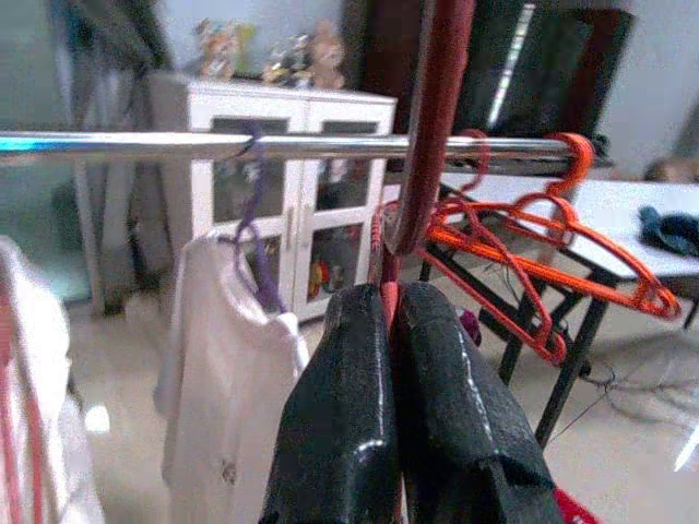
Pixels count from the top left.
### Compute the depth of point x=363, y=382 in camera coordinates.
6.4 cm

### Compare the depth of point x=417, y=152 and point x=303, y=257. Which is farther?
point x=303, y=257

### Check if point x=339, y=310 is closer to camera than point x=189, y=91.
yes

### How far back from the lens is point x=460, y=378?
6.5 cm

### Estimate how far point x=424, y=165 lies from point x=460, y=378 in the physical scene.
3.2 cm

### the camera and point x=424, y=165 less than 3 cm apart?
no

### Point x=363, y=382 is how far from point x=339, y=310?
2.0 cm

